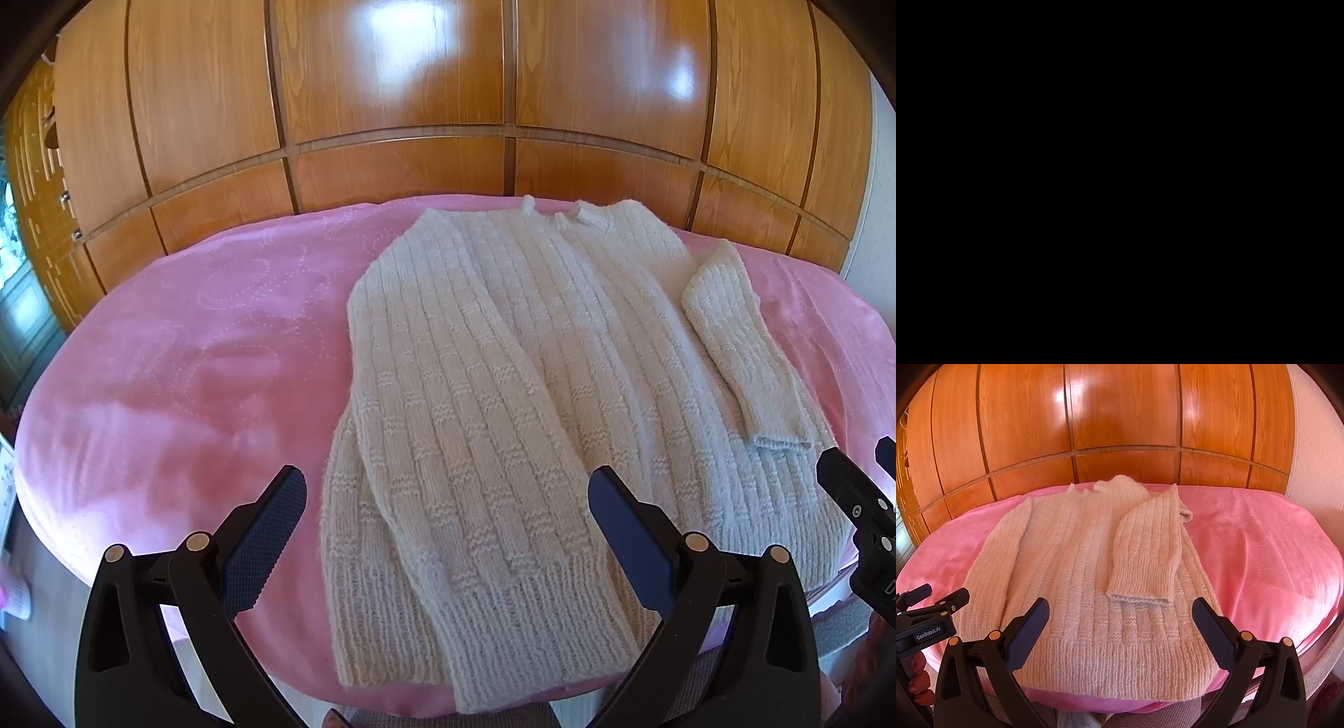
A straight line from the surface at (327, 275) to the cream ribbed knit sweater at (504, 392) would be 0.267 m long.
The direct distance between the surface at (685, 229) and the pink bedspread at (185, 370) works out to 0.862 m.
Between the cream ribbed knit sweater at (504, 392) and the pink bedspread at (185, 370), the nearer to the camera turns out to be the cream ribbed knit sweater.
